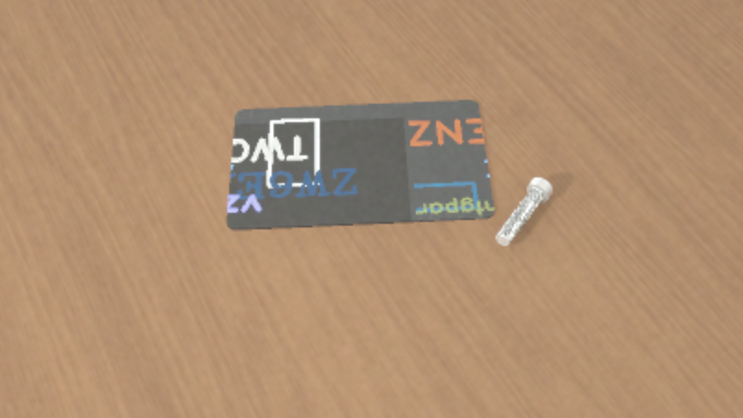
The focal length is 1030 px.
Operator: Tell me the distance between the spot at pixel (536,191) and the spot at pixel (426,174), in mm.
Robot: Around 38 mm.
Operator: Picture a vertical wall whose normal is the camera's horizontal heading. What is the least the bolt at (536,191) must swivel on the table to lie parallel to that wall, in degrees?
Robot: Around 55 degrees.
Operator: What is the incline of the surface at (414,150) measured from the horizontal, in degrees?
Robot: Around 0 degrees.
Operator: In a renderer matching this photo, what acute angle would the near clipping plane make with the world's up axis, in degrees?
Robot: Around 50 degrees.
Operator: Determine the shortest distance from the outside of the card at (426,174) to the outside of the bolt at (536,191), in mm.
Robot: Around 6 mm.
